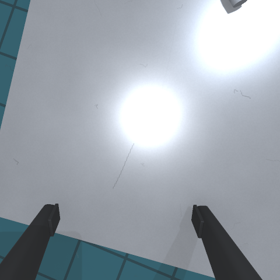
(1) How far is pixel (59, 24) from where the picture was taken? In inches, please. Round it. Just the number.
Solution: 6
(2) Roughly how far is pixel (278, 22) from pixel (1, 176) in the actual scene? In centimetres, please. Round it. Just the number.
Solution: 20
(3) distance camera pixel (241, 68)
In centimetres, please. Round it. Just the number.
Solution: 14
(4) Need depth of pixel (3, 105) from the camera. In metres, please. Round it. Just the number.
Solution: 0.14
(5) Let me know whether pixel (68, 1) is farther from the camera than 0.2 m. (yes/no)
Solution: No.
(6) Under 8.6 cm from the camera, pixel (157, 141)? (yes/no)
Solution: No.
